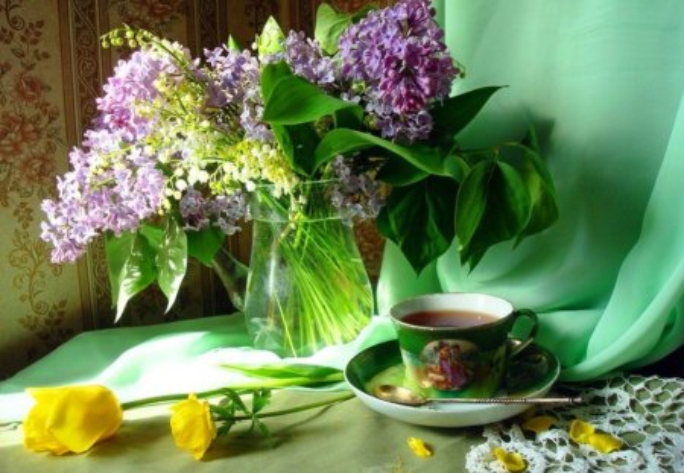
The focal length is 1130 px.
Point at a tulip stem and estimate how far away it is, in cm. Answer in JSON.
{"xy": [234, 388], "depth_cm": 81.7}
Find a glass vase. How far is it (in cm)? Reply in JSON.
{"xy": [304, 274], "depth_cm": 87.4}
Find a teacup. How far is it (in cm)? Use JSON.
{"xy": [459, 341], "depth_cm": 75.6}
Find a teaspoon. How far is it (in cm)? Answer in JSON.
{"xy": [423, 400], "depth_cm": 76.9}
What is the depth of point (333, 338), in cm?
89.5
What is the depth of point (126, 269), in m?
0.882
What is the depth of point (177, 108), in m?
0.816
